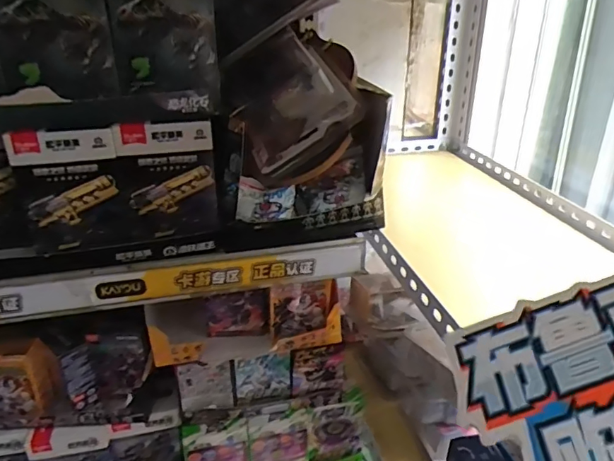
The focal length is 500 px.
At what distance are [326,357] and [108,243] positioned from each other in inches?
11.93

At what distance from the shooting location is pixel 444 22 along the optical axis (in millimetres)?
823

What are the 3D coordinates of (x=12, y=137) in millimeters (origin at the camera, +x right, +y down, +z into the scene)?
(-258, -81, 438)

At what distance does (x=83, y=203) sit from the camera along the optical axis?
18.92 inches

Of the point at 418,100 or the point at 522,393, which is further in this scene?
the point at 418,100

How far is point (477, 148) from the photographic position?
0.87 metres

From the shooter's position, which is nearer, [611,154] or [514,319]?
[514,319]

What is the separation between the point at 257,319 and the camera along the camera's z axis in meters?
0.63

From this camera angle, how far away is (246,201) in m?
0.50

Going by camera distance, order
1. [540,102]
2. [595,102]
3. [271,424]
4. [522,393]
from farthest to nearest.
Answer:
[540,102], [595,102], [271,424], [522,393]

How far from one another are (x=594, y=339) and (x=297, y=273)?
342 mm

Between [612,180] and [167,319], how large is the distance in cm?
76.1

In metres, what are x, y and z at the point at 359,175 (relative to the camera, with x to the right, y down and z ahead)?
(0.057, -0.060, 0.545)

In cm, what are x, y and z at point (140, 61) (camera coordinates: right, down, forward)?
(-15.7, -15.8, 47.0)

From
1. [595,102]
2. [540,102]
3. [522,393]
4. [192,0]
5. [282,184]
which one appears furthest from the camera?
[540,102]

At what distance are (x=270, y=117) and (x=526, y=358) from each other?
40.6 centimetres

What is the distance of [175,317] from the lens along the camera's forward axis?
2.126 feet

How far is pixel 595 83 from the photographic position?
32.15 inches

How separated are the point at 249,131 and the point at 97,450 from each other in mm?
440

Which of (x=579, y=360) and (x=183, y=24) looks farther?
(x=183, y=24)

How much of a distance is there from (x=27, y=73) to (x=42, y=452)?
17.69 inches

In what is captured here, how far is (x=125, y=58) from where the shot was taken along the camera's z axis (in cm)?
46.9

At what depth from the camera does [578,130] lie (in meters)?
0.86
